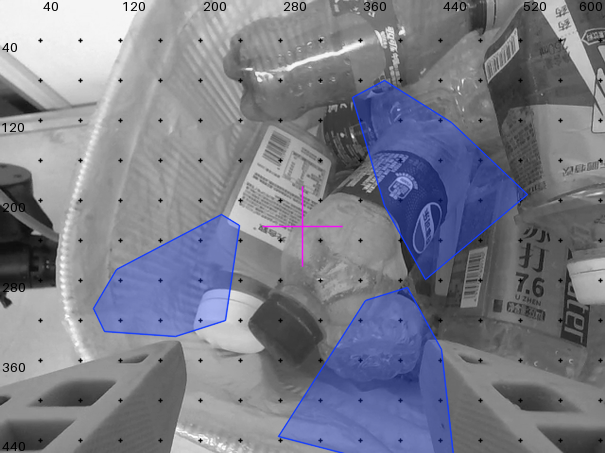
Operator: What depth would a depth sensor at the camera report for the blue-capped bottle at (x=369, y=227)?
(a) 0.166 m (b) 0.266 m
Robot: (a) 0.166 m
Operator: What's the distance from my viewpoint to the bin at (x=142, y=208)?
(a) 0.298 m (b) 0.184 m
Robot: (b) 0.184 m
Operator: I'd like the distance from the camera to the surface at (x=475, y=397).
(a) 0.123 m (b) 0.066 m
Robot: (b) 0.066 m
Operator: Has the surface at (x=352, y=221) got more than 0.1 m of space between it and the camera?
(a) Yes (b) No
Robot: (a) Yes
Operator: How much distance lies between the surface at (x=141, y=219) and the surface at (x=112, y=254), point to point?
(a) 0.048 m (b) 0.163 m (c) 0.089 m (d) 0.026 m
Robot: (d) 0.026 m
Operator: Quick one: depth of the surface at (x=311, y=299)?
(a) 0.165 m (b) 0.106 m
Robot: (a) 0.165 m
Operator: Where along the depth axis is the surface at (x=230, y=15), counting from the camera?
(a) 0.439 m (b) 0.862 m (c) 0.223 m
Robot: (c) 0.223 m
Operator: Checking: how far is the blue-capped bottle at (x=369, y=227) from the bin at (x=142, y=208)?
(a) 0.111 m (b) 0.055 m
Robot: (a) 0.111 m
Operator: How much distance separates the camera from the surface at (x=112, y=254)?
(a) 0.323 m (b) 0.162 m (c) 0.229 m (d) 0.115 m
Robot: (b) 0.162 m
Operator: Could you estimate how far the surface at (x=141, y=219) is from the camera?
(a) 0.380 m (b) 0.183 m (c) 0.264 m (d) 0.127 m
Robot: (b) 0.183 m
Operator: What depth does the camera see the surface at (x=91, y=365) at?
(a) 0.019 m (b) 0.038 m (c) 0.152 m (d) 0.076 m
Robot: (d) 0.076 m
